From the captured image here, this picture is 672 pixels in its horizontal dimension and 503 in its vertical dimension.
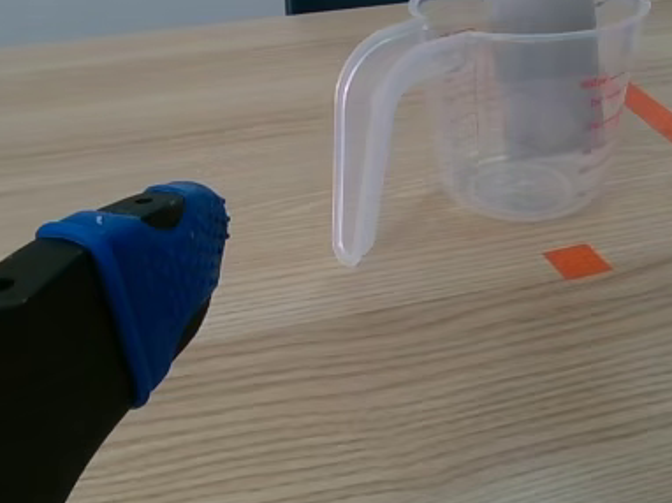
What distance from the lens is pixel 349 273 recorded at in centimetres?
27.2

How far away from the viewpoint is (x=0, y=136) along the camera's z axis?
16.43 inches

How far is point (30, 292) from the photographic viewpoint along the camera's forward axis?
77mm

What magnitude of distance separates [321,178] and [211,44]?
0.247m

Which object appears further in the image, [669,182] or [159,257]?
[669,182]

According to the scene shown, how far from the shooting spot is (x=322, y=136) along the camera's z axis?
0.380m

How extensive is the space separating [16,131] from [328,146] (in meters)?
0.188

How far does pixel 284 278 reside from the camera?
27.4 cm

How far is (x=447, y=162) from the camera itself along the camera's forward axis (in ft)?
0.953

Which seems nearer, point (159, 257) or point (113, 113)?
point (159, 257)

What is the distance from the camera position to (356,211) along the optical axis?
27.5 centimetres

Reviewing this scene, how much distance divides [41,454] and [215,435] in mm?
136

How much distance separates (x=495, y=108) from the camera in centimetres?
24.8

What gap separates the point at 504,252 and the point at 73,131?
0.270 meters

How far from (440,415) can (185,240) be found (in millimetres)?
126

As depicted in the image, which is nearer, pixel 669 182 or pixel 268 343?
pixel 268 343

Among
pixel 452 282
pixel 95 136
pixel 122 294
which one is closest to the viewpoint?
pixel 122 294

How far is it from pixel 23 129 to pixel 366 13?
0.286 m

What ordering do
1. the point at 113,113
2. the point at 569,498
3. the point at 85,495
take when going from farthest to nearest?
the point at 113,113
the point at 85,495
the point at 569,498

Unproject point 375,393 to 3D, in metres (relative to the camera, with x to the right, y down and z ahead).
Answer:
(0.013, 0.044, 0.218)

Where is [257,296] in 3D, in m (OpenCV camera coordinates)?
(-0.029, 0.017, 0.267)

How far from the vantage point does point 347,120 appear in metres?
0.252

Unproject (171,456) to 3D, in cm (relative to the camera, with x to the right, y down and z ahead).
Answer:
(-4.6, 5.9, 20.8)
